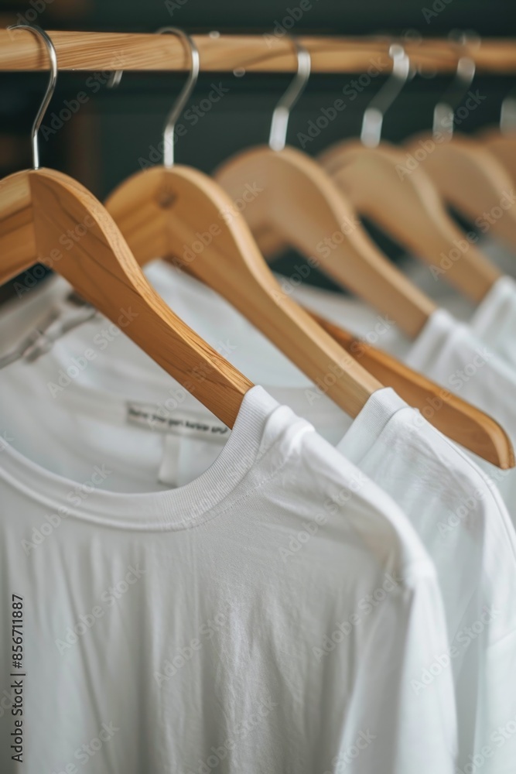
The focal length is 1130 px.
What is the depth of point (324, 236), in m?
0.698
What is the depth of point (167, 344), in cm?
55.7
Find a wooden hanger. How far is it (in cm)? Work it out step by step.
Location: (227, 259)
Opposite edges: (146, 169), (360, 408)
Apparent span = sqrt((360 - 146)**2 + (408 - 169)**2) = 321 px
True span ~ 17.6 cm
Depth = focal length * true span / apparent span = 1130 * 17.6 / 321 = 62.0 cm
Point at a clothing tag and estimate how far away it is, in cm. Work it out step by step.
Location: (175, 422)
Opposite edges: (127, 412), (229, 434)
Apparent span = sqrt((229 - 127)**2 + (434 - 412)**2) = 104 px
True span ~ 5.9 cm
Depth = focal length * true span / apparent span = 1130 * 5.9 / 104 = 64.1 cm
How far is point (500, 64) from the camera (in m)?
0.806
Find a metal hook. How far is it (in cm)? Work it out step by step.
Location: (49, 87)
Opposite edges: (38, 168), (41, 29)
Apparent span = sqrt((41 - 38)**2 + (168 - 29)**2) = 139 px
True span ~ 6.9 cm
Depth = focal length * true span / apparent span = 1130 * 6.9 / 139 = 56.1 cm
